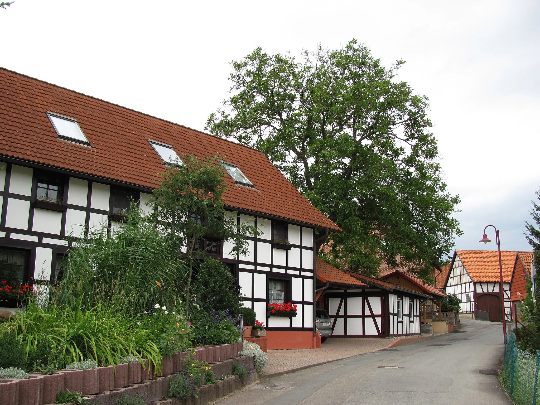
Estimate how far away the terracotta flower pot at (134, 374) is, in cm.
712.9
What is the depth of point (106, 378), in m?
6.496
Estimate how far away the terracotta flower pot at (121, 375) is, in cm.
682.0
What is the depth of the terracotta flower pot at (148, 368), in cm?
753.9
